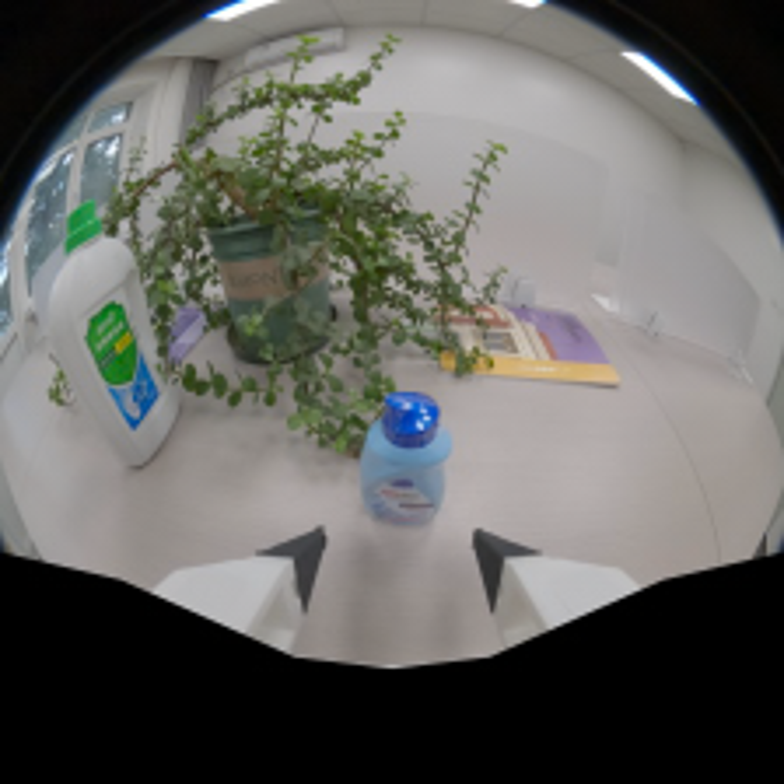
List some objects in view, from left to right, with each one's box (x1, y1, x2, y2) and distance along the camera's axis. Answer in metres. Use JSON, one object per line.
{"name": "purple plastic object", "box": [168, 308, 206, 364], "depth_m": 0.431}
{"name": "blue plastic bottle", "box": [360, 392, 452, 525], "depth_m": 0.147}
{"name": "purple and yellow book", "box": [441, 304, 620, 385], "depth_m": 0.381}

